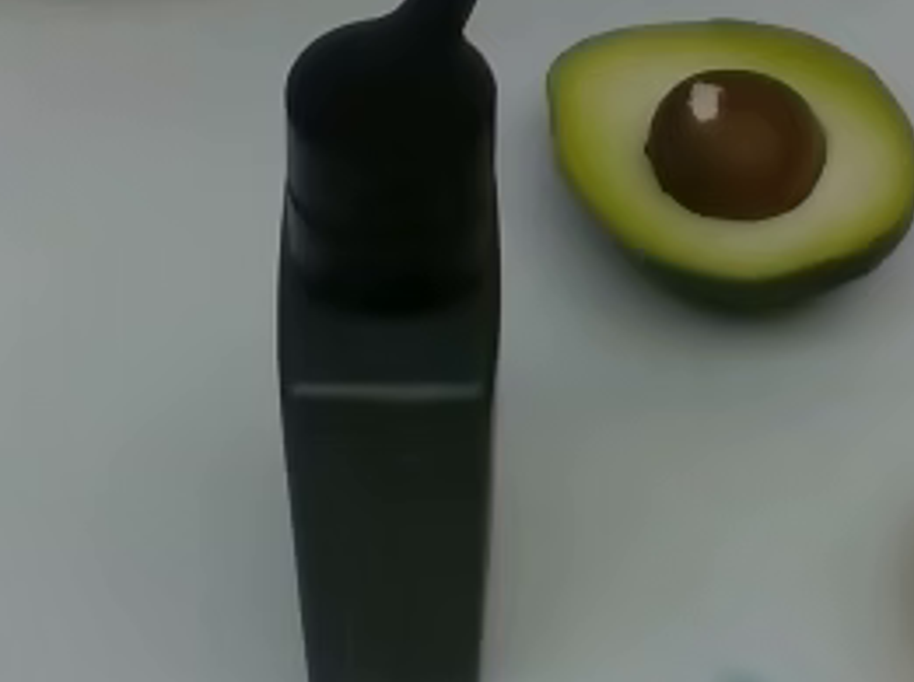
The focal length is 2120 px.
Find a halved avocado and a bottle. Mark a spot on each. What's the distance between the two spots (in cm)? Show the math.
Halved avocado: pixel (737, 152), depth ≈ 46.1 cm
Bottle: pixel (393, 99), depth ≈ 29.0 cm
Difference across the image ≈ 7.4 cm
Depth difference = 46.1 − 29.0 = 17.1 cm
Straight-line distance = √(difference across the image² + depth difference²) = √(7.4² + 17.1²) = 18.6 cm
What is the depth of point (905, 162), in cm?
47.1
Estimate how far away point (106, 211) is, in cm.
51.1
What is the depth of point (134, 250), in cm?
50.4
